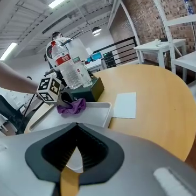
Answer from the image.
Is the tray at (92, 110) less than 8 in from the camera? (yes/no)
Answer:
No
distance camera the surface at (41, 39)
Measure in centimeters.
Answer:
275.3 cm from the camera.
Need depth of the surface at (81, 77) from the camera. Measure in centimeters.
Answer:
It's roughly 43.0 cm from the lens.
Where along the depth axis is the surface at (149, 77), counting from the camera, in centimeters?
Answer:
43.9 cm.
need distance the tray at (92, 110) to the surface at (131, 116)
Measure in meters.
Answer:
I'd say 0.161 m.
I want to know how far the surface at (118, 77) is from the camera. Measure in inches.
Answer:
23.4 in or so.
